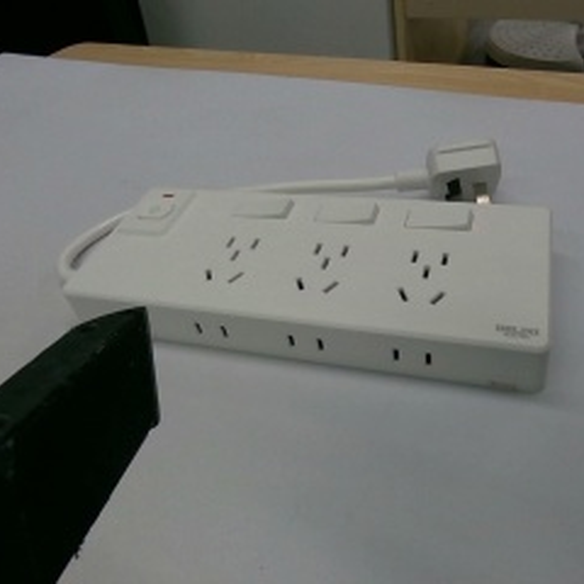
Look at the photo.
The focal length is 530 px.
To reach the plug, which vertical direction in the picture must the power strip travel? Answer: Up
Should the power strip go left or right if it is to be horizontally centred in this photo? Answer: Left
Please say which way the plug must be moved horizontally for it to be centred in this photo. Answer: Left
